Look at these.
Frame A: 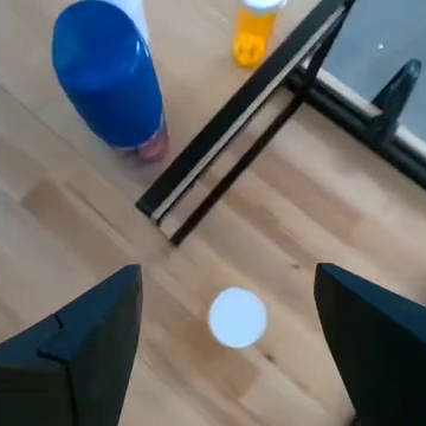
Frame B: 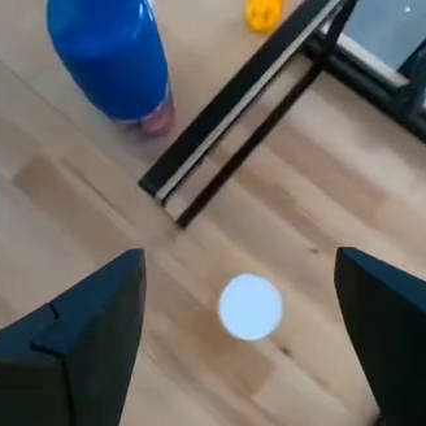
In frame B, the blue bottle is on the left.
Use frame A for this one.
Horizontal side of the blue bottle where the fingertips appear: right
